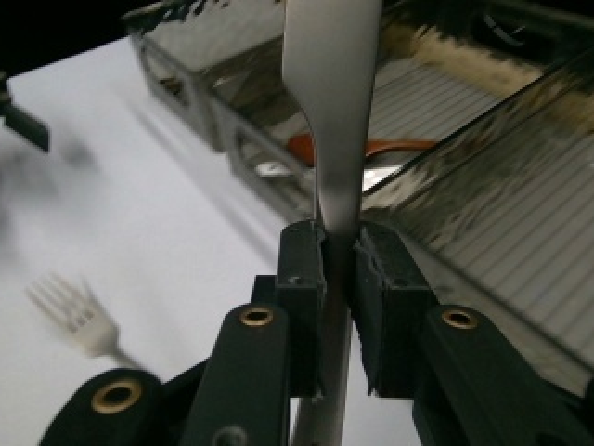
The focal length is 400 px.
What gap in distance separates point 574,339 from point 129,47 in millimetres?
558

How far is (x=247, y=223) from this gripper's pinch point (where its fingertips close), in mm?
187

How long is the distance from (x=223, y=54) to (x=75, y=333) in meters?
0.346

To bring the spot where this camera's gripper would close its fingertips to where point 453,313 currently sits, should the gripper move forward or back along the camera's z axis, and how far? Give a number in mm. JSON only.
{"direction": "back", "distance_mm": 43}

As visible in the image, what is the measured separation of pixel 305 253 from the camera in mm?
85

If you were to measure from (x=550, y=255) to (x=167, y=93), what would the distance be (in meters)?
0.338

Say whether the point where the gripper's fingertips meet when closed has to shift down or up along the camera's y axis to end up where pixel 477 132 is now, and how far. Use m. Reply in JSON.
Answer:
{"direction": "up", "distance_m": 0.059}

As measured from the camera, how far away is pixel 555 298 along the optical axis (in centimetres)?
23.5

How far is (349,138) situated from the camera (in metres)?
0.090

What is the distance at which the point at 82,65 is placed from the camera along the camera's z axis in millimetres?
496

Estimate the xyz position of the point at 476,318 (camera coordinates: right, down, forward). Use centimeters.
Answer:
(3.0, 1.6, 6.8)

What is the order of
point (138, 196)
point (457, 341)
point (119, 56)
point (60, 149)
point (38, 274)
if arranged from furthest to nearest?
point (119, 56) → point (60, 149) → point (138, 196) → point (38, 274) → point (457, 341)

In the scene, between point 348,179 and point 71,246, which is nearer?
point 348,179

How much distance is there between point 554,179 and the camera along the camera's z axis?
29.5 cm

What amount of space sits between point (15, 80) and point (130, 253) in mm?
357

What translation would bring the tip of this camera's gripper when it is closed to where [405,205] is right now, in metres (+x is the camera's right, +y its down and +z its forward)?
(0.051, -0.016, 0.109)

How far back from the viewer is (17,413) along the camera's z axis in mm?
217

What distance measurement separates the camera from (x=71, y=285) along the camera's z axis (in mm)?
272

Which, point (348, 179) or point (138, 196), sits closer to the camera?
point (348, 179)

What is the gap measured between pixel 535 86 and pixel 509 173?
0.200 feet

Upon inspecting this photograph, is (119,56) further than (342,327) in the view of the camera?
Yes

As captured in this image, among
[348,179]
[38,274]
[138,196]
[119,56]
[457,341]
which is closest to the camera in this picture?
[457,341]

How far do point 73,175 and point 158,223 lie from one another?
0.113 metres

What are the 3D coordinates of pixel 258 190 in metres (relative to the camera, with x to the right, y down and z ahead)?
(-0.028, -0.024, 0.302)

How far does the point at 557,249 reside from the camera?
0.840 ft

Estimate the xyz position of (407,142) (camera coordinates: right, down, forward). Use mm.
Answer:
(87, -64, 319)

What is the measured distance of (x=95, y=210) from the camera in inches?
12.57
